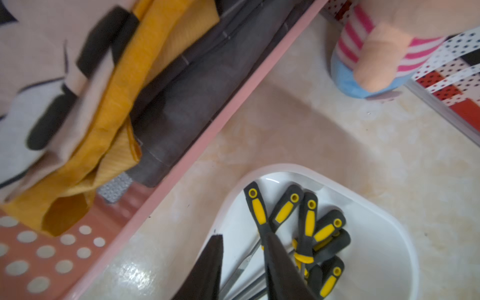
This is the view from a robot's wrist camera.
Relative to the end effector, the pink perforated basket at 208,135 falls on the left.
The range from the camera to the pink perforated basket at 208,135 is 4 inches.
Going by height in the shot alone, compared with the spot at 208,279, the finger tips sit higher.
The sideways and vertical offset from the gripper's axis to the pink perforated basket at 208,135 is 1 inch to the left and 2 inches up.
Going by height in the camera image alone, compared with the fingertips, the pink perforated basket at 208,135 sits higher.
